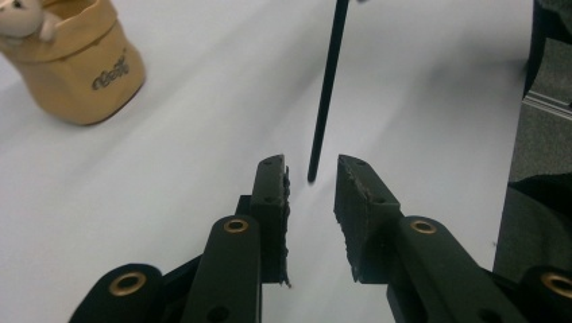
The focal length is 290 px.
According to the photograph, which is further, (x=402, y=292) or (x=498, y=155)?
(x=498, y=155)

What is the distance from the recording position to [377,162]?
224 millimetres

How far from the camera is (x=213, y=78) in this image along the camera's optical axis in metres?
0.267

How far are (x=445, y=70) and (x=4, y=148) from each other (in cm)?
38.1

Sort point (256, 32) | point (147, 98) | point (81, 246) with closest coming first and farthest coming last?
point (81, 246) < point (147, 98) < point (256, 32)

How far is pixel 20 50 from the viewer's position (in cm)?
17.9

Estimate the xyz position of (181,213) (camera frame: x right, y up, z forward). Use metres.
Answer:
(-0.071, -0.035, 0.199)

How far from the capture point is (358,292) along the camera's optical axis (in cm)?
17.5

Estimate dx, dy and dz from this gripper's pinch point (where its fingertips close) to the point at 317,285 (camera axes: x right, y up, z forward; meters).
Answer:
(0.009, -0.068, 0.063)

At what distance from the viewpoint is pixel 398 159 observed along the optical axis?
0.739 ft

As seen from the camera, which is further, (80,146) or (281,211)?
(80,146)

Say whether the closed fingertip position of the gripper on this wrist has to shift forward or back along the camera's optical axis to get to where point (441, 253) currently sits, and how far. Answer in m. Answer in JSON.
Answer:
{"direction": "back", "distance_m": 0.051}

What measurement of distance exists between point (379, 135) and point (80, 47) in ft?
0.734

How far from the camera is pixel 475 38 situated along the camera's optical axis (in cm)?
30.5

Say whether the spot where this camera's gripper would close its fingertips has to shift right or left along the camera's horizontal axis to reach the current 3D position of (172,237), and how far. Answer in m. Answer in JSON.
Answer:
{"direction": "left", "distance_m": 0.084}

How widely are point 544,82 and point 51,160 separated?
7.655 ft

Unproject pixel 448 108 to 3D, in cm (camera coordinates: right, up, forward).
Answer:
(14.1, 4.7, 25.4)

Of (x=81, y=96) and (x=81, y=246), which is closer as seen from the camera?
(x=81, y=246)

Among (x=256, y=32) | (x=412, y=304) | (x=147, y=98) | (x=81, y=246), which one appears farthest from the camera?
(x=256, y=32)

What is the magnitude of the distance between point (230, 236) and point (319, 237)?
0.435 ft

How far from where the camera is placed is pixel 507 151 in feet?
0.761

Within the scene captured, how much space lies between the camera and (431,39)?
303mm

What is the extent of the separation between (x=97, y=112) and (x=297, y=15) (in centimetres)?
22.3

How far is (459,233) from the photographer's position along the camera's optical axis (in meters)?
0.196

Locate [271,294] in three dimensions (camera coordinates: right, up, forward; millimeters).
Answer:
(-9, -79, 174)

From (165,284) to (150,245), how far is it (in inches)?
5.61

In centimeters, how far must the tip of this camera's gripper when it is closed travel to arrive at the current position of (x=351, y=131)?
13.6
